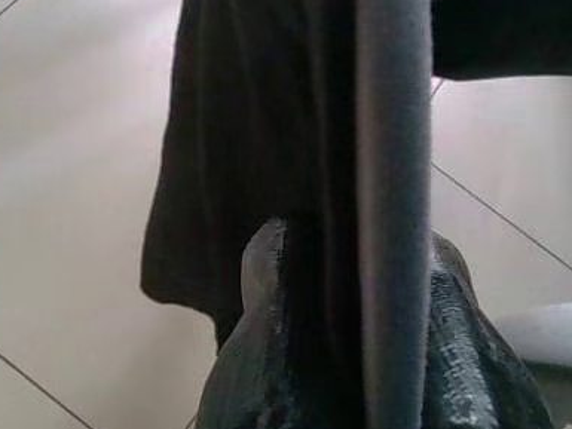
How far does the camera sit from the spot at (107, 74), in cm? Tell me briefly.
The spot at (107, 74) has a depth from the camera of 83 cm.
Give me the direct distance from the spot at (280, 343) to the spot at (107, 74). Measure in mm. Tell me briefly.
The estimated distance from the spot at (107, 74) to the spot at (280, 343) is 832 mm.
